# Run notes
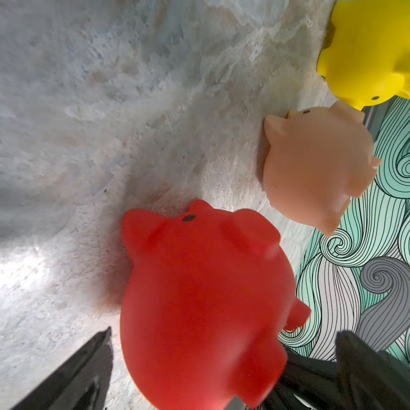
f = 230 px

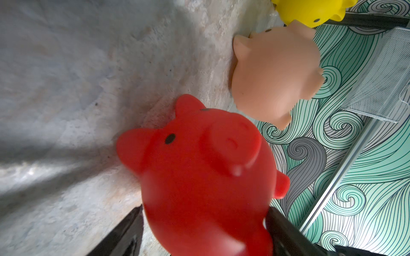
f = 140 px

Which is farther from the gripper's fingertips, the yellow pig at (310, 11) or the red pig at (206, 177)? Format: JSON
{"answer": "yellow pig"}
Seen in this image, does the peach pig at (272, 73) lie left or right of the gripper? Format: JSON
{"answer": "right"}
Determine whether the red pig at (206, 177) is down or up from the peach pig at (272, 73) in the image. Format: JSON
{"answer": "down"}
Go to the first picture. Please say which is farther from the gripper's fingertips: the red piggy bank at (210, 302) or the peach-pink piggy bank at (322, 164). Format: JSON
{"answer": "peach-pink piggy bank"}
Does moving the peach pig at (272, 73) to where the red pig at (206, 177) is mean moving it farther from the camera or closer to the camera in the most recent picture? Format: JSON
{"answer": "closer"}
